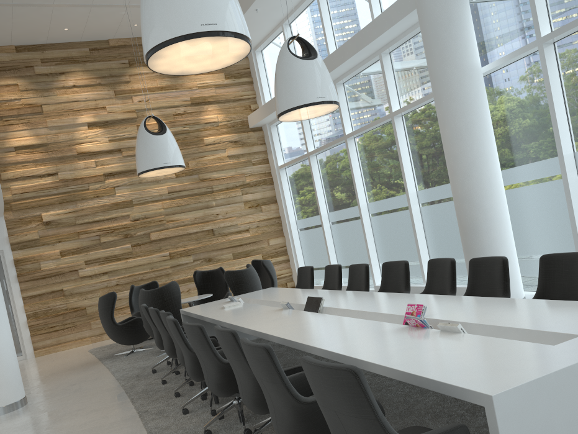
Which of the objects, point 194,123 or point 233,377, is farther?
point 194,123

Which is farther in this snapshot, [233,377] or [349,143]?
[349,143]

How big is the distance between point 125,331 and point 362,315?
5777mm

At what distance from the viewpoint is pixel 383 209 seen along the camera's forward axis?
1049 cm

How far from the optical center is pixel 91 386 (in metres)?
7.53

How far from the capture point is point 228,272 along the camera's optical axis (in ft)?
29.8

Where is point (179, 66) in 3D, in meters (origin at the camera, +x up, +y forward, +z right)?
(1.25, 4.71, -0.92)

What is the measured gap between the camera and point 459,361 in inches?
107

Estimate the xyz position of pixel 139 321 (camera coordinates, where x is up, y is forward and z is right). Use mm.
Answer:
(-1784, 9348, -2549)

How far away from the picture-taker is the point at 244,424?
4328 mm

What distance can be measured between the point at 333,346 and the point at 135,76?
11.0m

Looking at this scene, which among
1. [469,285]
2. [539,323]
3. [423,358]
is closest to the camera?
[423,358]

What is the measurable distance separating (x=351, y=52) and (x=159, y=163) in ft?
12.6

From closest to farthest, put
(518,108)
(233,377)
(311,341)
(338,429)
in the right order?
(338,429) → (311,341) → (233,377) → (518,108)

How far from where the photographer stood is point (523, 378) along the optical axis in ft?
7.52

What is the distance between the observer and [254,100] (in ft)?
46.0

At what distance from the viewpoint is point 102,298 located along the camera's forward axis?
9.44 meters

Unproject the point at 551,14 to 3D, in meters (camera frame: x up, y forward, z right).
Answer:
(2.37, 6.61, 3.09)

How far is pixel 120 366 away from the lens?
28.0 feet

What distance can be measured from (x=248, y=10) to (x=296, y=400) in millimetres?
10072

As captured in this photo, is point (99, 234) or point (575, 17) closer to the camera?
point (575, 17)

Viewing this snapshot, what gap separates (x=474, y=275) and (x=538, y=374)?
2.82 metres

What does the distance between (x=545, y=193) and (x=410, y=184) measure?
272 cm
